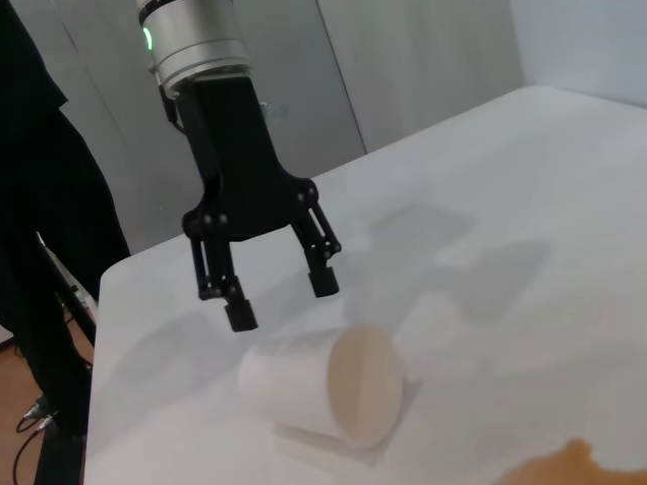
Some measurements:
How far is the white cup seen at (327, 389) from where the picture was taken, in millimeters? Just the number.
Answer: 337
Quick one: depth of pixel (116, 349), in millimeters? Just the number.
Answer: 568
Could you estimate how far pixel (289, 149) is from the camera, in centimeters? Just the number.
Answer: 206.3
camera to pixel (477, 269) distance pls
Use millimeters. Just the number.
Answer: 498
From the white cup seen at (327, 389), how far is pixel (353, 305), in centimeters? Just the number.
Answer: 17.6
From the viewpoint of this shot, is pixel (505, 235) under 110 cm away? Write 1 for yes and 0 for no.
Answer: 1
